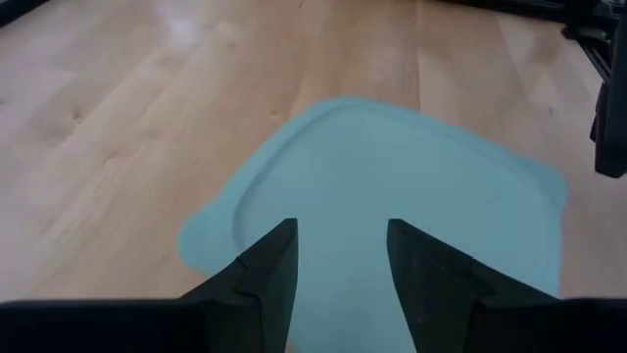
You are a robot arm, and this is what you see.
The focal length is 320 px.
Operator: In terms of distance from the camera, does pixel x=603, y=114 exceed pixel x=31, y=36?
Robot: no
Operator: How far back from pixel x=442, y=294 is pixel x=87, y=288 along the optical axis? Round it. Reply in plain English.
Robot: Measured from the camera, pixel x=87, y=288 sits behind pixel x=442, y=294 by 13 centimeters.
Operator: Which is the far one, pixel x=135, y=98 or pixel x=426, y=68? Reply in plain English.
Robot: Between pixel x=135, y=98 and pixel x=426, y=68, the object deeper in the scene is pixel x=426, y=68.
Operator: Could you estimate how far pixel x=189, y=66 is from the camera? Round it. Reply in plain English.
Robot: Pixel x=189, y=66 lies at roughly 36 centimeters from the camera.
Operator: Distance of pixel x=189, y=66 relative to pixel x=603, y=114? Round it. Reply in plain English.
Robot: The vector from pixel x=603, y=114 to pixel x=189, y=66 has a length of 36 centimeters.
